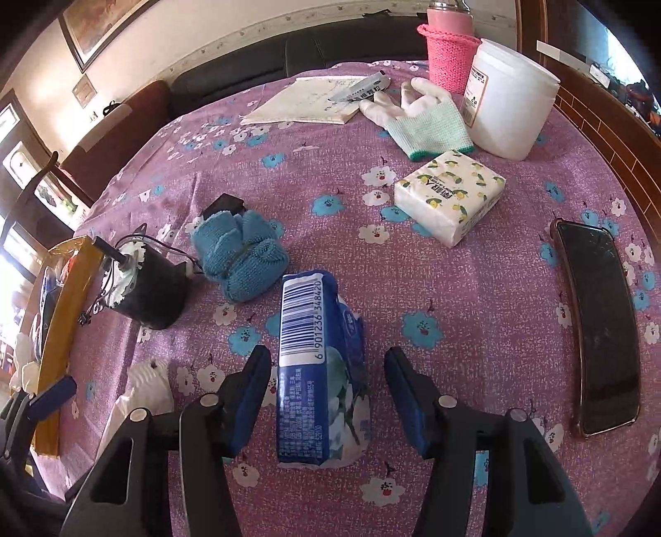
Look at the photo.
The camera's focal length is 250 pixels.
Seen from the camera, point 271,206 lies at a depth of 20 cm.
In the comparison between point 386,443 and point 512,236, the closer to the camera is point 386,443.
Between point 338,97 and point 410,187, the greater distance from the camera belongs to point 338,97.
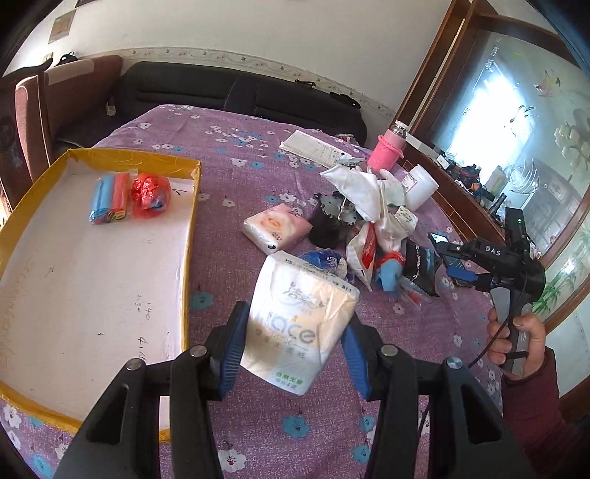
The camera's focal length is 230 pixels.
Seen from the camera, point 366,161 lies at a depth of 68 cm.
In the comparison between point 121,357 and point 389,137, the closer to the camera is point 121,357.
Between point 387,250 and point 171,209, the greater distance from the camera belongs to point 387,250.
